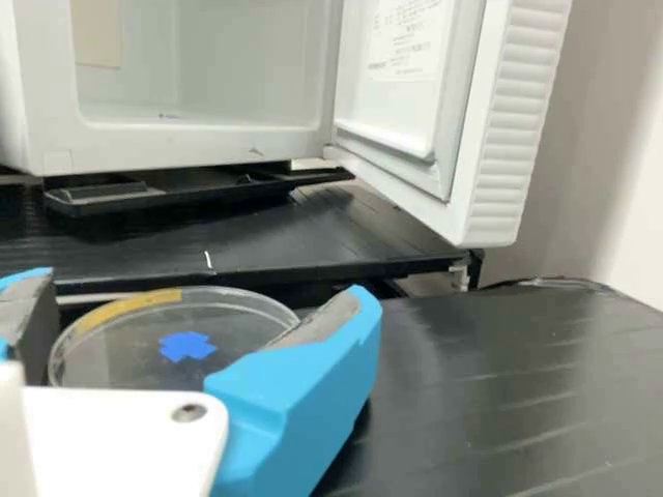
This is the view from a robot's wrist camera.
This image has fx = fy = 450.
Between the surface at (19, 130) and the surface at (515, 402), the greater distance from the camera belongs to the surface at (19, 130).
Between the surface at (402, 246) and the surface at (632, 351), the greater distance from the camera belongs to the surface at (402, 246).
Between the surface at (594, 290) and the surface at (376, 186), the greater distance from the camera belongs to the surface at (376, 186).
